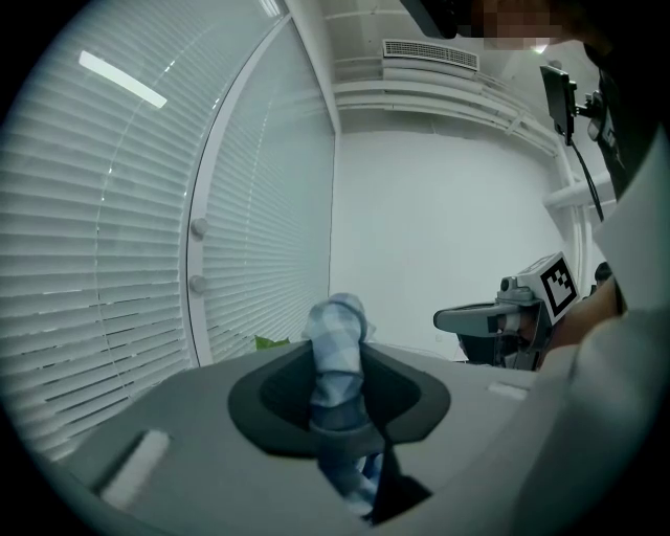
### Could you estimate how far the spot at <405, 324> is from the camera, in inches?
Roughly 56.5 inches.

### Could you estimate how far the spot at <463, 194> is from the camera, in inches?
Roughly 50.3 inches.

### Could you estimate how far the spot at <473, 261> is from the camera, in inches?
Roughly 50.4 inches.

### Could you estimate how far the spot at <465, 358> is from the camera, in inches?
Roughly 52.3 inches.

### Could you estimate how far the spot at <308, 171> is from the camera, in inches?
Roughly 31.2 inches.

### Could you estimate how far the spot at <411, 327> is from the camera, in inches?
Roughly 56.2 inches.

